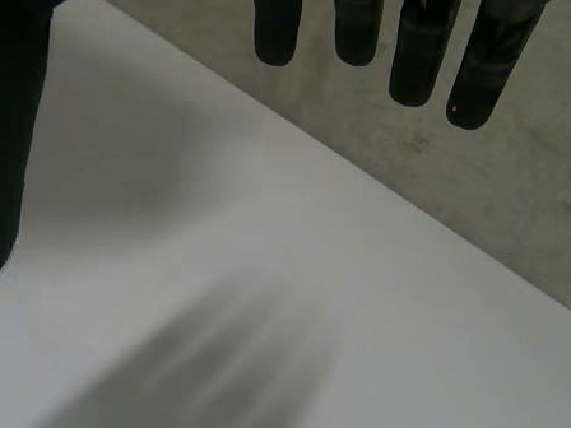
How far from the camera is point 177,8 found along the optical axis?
30.82 inches

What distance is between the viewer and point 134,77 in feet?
2.14

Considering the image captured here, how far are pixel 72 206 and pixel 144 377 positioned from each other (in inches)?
7.00

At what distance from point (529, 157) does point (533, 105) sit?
0.210 feet

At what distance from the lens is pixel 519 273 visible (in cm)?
68.8

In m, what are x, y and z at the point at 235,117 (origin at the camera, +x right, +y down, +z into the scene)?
(-0.069, -0.130, 0.686)

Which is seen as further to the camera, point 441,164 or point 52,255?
point 441,164

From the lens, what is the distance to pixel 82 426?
32.0 centimetres

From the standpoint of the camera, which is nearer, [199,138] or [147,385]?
[147,385]

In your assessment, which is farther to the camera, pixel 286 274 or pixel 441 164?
pixel 441 164

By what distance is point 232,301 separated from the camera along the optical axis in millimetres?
450

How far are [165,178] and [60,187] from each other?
0.11 meters

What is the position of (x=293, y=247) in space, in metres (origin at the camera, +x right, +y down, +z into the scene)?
(0.008, 0.036, 0.538)

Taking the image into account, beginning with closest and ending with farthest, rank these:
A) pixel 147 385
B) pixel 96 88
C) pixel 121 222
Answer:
pixel 147 385 < pixel 121 222 < pixel 96 88

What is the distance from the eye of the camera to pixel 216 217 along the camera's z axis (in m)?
0.52

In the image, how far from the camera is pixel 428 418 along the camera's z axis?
1.448 feet

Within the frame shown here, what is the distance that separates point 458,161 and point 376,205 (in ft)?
0.41

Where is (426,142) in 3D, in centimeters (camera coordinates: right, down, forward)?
(18.9, -9.6, 69.2)

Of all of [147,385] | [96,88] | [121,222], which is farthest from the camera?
[96,88]

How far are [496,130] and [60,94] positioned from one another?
0.53m

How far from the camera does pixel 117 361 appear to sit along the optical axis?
36.3 cm

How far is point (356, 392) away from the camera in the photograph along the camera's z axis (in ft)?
1.42

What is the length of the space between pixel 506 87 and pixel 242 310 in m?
0.44
